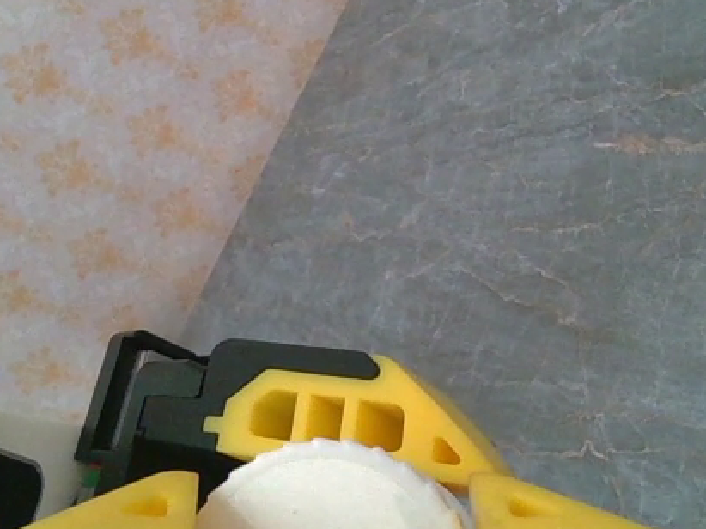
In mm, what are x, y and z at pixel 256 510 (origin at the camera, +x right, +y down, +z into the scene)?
(-12, 30, 83)

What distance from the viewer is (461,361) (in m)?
0.407

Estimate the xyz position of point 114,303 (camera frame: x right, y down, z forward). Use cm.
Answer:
(-25.9, 4.2, 72.4)

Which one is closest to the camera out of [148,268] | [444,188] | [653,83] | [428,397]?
[428,397]

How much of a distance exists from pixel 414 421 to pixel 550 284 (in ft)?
0.844

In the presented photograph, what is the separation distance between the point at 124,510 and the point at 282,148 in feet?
1.973

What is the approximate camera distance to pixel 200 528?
8.3 centimetres

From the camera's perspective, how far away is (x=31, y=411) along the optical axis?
0.721 m

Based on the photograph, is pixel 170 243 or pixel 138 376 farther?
pixel 170 243

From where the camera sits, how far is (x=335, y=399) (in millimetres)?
145

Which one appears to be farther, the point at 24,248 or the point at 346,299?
the point at 24,248

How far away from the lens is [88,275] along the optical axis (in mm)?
699

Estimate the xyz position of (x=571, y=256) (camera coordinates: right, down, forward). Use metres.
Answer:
(0.120, -0.004, 0.372)

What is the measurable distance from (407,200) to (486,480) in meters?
0.410

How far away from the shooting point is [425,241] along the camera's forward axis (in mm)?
464

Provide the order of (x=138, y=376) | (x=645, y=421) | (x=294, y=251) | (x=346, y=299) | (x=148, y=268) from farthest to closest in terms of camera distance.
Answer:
1. (x=148, y=268)
2. (x=294, y=251)
3. (x=346, y=299)
4. (x=645, y=421)
5. (x=138, y=376)

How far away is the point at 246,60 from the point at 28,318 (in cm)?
35.0

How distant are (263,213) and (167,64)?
18.2 centimetres

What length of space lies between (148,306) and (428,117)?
0.404 meters

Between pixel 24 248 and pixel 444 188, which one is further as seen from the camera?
pixel 24 248

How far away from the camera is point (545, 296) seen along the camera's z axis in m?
0.376

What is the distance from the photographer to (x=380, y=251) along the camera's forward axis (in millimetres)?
497

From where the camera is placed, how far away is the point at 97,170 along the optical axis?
66.6 cm
